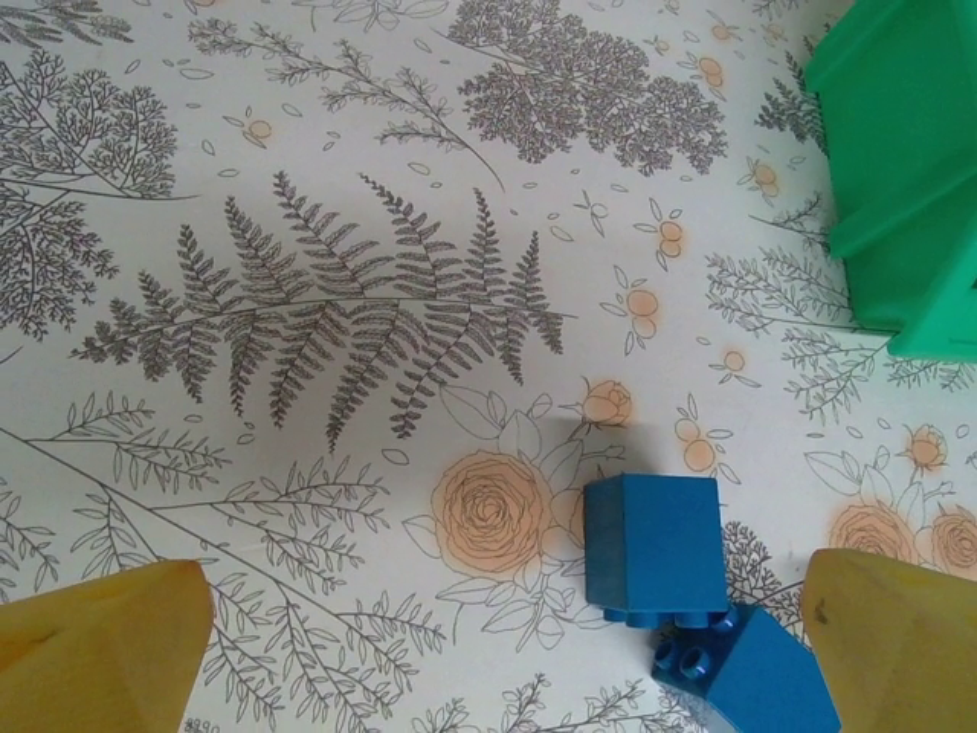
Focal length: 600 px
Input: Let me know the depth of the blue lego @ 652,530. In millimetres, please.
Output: Approximately 172 millimetres.
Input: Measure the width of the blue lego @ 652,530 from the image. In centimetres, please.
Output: Approximately 4.1 centimetres.
